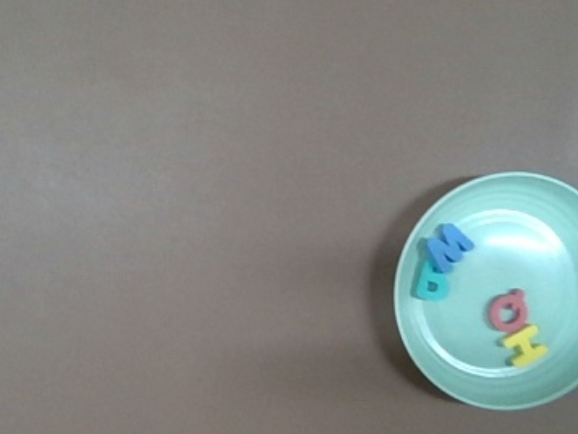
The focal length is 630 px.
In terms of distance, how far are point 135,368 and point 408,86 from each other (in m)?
0.330

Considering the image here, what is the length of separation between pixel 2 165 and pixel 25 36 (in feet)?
0.346

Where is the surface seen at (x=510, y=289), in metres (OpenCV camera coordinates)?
(0.192, 0.063, 0.548)

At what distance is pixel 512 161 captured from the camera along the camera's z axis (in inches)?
21.70

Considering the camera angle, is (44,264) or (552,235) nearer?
(44,264)

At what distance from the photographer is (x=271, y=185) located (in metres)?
0.531

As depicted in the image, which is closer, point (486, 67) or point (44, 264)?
point (44, 264)

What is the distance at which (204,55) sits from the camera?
52.8 cm

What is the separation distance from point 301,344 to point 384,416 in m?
0.098

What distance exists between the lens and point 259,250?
529 millimetres

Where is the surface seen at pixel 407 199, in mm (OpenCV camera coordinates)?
(100, -13, 542)

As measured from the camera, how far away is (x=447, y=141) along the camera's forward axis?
21.49 inches

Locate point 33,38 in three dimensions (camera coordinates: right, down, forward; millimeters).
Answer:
(-206, -143, 515)

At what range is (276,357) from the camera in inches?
20.85

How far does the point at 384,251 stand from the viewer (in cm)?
54.0

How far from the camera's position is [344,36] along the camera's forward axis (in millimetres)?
539

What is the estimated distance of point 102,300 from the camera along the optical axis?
516 millimetres

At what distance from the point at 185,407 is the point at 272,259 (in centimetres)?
14.7

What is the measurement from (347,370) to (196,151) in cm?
22.5

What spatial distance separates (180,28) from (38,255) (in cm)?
22.0
